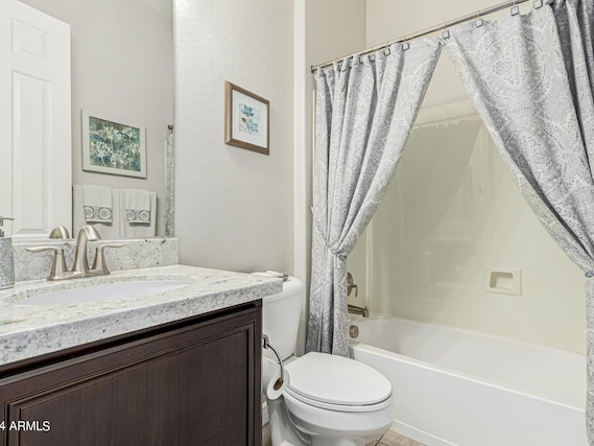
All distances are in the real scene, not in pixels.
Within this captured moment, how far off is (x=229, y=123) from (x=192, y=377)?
1.13 m

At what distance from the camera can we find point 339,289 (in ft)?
5.60

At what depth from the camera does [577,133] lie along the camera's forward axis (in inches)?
44.8

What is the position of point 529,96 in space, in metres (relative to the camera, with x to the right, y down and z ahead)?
(0.89, -0.48, 1.23)

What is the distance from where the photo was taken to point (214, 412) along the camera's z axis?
0.77 meters

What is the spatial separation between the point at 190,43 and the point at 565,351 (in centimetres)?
241

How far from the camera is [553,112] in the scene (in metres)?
1.19

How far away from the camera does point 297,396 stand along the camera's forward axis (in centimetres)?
124

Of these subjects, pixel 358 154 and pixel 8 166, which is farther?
pixel 358 154

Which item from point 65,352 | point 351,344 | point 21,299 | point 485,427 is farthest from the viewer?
point 351,344

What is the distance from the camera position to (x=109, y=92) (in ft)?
3.74

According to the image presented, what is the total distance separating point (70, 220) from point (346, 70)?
4.70 ft

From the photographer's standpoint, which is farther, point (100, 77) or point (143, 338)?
point (100, 77)

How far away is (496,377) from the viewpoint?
1.84m

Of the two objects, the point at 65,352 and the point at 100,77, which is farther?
the point at 100,77

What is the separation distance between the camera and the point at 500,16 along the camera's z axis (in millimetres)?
2021

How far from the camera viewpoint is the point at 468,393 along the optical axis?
139 cm

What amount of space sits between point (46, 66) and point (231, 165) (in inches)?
29.1

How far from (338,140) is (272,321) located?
3.21 ft

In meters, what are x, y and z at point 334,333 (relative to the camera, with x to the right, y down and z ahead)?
(0.20, 0.57, 1.69)

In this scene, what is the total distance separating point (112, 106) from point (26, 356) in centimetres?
90

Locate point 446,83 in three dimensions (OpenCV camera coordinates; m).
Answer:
(1.01, -0.94, 2.19)

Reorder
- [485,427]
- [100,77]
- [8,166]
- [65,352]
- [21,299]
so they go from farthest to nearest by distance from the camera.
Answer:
[485,427] → [100,77] → [8,166] → [21,299] → [65,352]
